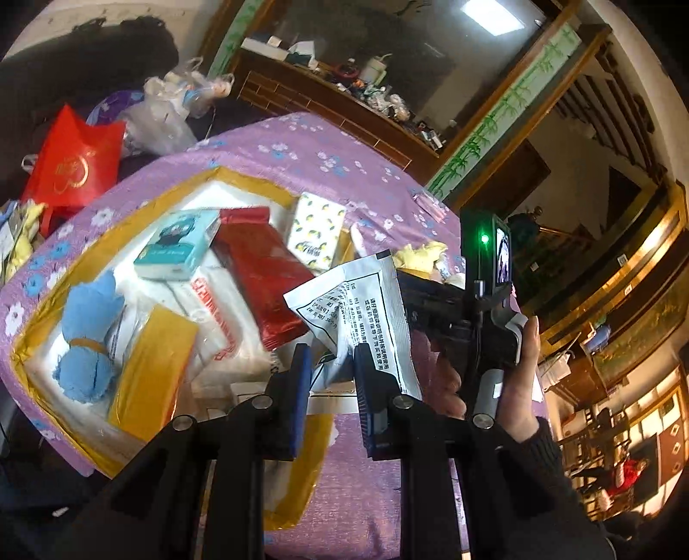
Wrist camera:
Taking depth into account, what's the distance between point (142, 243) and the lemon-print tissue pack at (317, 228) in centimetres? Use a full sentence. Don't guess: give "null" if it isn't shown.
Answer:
Point (142, 243) and the lemon-print tissue pack at (317, 228) are 16.9 cm apart.
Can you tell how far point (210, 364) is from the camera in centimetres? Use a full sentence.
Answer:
Point (210, 364) has a depth from the camera of 14.7 cm.
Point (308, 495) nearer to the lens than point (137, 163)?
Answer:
Yep
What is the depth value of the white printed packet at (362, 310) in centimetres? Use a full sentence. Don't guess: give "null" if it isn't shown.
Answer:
The distance between the lens and the white printed packet at (362, 310) is 14.1 cm.
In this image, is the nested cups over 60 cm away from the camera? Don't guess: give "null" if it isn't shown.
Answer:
null
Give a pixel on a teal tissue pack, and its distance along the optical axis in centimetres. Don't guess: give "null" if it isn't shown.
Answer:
(177, 246), 16.9 cm
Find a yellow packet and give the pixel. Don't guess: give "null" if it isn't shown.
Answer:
(151, 371)
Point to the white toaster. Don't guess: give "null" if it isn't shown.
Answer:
null
